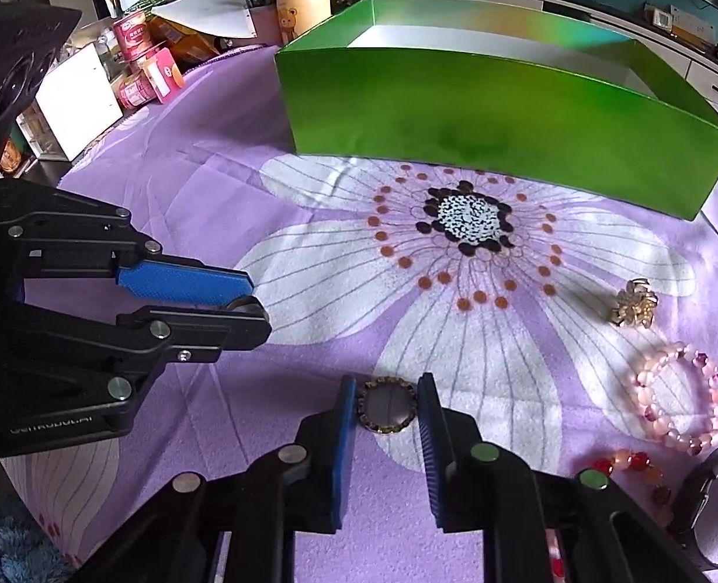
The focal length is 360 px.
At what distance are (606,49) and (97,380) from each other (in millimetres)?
435

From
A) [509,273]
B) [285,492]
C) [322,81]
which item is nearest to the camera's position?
[285,492]

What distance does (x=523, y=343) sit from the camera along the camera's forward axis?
0.135 meters

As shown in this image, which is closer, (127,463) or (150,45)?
(127,463)

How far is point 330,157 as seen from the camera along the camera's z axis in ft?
0.717

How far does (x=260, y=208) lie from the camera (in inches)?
7.70

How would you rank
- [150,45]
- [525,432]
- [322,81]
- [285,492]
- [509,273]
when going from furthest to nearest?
1. [150,45]
2. [322,81]
3. [509,273]
4. [525,432]
5. [285,492]

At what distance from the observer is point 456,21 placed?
0.269 m

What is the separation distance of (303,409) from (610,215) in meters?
0.193

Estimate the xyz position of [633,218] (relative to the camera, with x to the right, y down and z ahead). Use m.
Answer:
(0.163, -0.045, 0.166)

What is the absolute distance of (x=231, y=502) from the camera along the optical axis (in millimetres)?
68

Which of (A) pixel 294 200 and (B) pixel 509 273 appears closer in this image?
(B) pixel 509 273

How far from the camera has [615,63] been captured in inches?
9.34

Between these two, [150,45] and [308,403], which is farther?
[150,45]

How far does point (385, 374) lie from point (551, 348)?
6.9cm

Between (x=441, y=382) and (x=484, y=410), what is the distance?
20mm

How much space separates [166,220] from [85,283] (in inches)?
2.72

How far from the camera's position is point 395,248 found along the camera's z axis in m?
0.169

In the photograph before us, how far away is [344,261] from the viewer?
168mm

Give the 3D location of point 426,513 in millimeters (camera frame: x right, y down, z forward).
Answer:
(21, 74, 102)

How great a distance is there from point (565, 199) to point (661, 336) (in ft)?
0.313

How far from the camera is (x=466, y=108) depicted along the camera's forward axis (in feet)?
0.542

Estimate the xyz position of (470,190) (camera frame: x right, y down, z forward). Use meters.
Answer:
(0.061, -0.056, 0.188)
